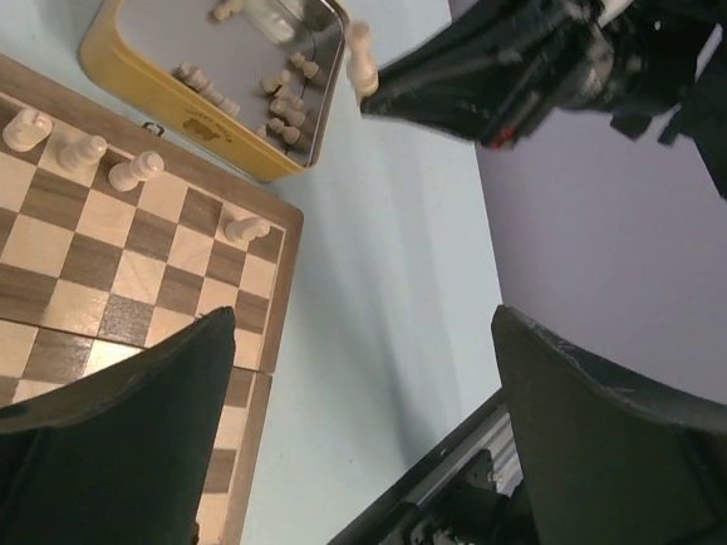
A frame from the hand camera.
Query: State whether the pale pawn at 28,129 appears left or right of the gripper.
Result: left
Query: How much do the fingers need to go left or right to get in line with the board at 83,271 in millimeters?
Result: left by 171 millimetres
Query: Along the approach direction, how far must the gripper still advance to reach the pale pawn at 28,129 in millimeters?
Result: 130 millimetres
